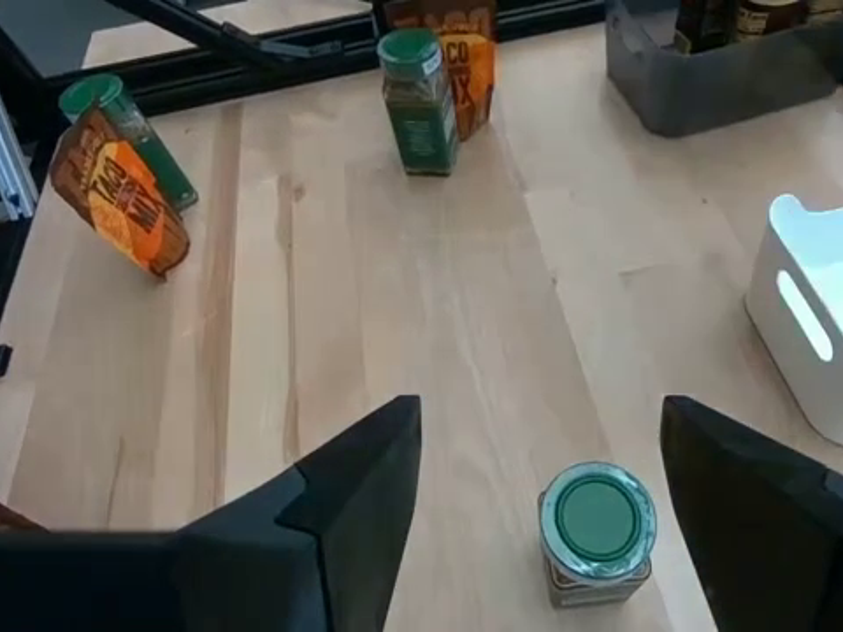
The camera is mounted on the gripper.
In the pointing direction, the distance still to close between the jaws and the green-lidded jar at x=596, y=525 is 7.9 cm.
The in-plane displacement between the gripper axis and the green-lidded jar at x=596, y=525 amounts to 3.0 cm right and 9.4 cm down.
